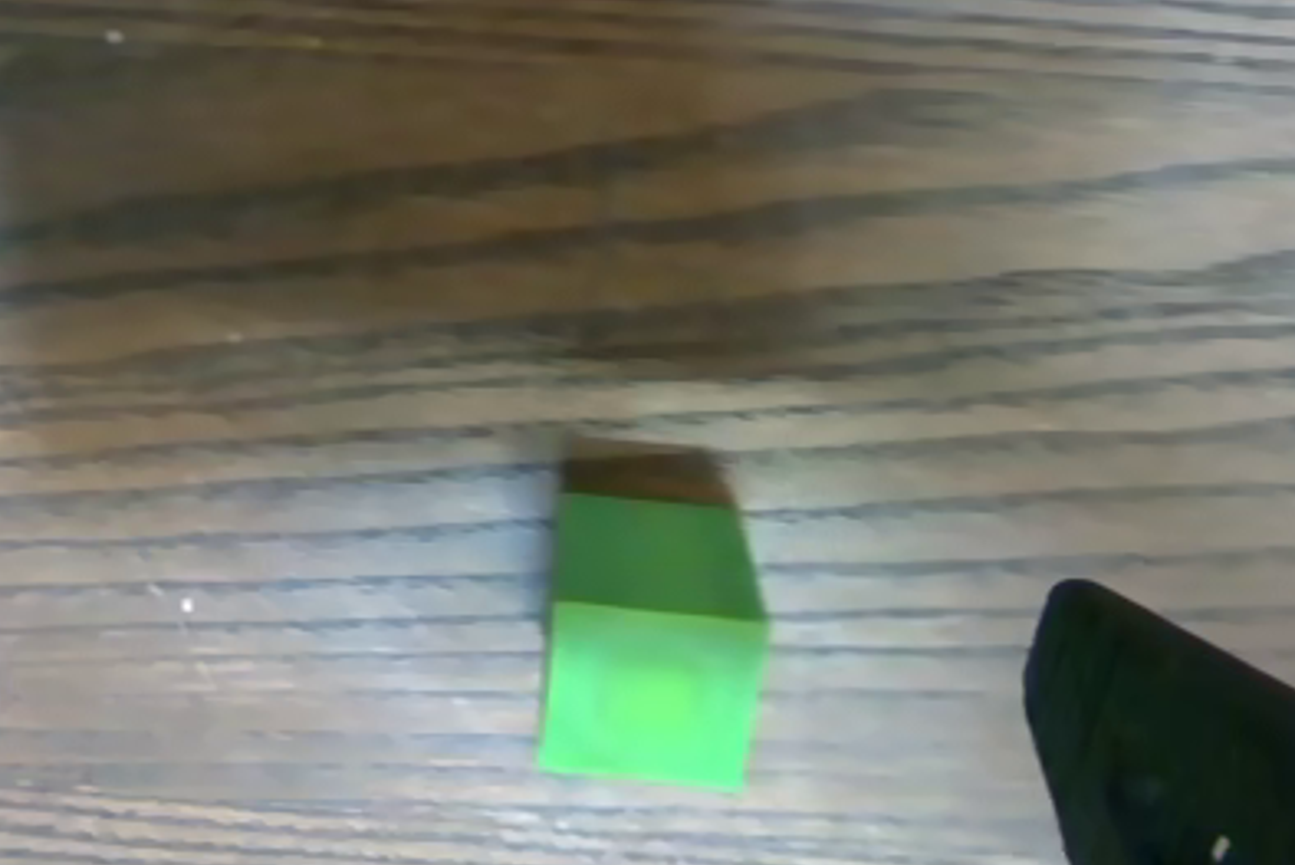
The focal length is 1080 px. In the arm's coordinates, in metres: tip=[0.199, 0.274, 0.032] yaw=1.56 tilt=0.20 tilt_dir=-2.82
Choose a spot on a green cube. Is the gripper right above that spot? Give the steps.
Green cube: at (655, 593)
Where the gripper would land: (540, 408)
Gap right in the picture ≈ 0.015 m
Gap up in the picture ≈ -0.014 m
Picture right, in the arm's axes = (cos(yaw), sin(yaw)) = (cos(1.56), sin(1.56)) = (0.011, 1.000)
Picture up, in the arm's axes = (-sin(yaw), cos(yaw)) = (-1.000, 0.011)
Move = gap right * picture right + gap up * picture up = 0.015 * (0.011, 1.000) + (-0.014) * (-1.000, 0.011) = (0.014, 0.015) m
New position = tip + move = (0.199, 0.274) + (0.014, 0.015) = (0.213, 0.289) m
Distance to move = sqrt(0.014^2 + 0.015^2) = 0.021 m
Lined up (within 0.02 m)? 0.021 >= 0.02, so no
